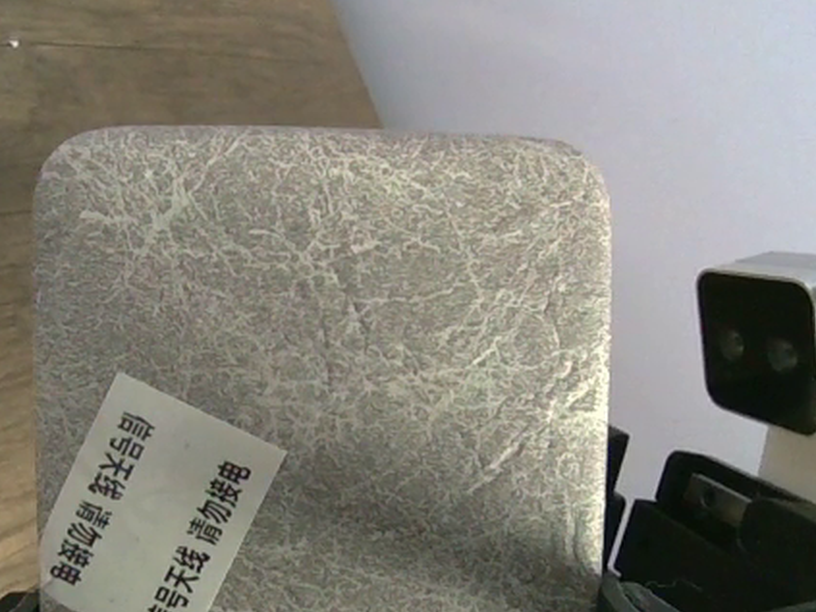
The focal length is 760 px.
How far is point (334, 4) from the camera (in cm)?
64.4
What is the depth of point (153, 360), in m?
0.081
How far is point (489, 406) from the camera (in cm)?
8.3
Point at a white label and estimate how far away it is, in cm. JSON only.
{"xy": [166, 485], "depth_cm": 8.2}
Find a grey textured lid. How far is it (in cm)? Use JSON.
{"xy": [384, 302], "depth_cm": 8.1}
